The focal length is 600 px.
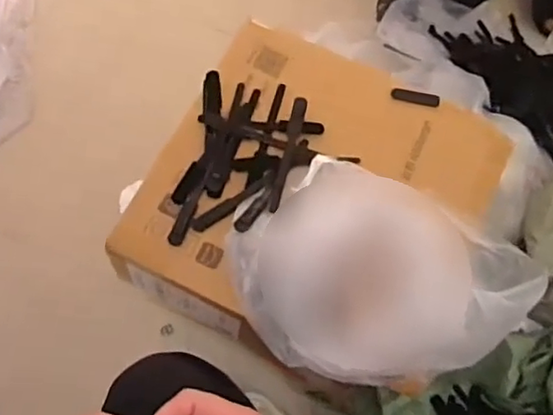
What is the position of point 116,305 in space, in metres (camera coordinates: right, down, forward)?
(-0.296, 0.180, 1.096)

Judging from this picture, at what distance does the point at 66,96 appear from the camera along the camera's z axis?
108.3cm

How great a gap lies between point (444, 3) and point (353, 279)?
0.842 meters

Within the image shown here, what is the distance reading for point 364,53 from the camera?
3.584 feet

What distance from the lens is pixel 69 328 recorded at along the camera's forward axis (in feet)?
3.468

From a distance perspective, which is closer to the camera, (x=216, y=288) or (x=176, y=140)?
(x=216, y=288)

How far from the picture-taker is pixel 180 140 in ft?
2.344

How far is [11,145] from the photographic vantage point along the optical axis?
1079 millimetres

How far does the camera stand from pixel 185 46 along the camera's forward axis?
1.088 meters

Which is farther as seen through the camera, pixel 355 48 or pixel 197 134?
pixel 355 48

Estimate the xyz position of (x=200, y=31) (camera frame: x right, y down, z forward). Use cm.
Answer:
(-13.7, -31.7, 107.7)

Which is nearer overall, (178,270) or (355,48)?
(178,270)

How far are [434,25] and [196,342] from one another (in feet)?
2.572

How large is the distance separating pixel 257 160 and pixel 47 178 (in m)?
0.553

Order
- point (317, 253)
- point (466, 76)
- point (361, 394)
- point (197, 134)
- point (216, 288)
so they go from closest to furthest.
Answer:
point (317, 253) < point (216, 288) < point (197, 134) < point (361, 394) < point (466, 76)

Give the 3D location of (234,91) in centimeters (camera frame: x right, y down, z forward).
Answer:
(-5.2, -14.4, 74.4)

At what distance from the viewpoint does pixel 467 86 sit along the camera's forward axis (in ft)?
3.313

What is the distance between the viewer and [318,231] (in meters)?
0.591

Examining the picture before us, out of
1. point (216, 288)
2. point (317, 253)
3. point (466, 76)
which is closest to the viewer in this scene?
point (317, 253)

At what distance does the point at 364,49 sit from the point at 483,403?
0.624 metres

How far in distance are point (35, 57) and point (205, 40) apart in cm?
30.9

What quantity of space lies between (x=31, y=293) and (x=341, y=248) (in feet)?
2.328

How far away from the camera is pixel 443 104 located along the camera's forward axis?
0.778 metres
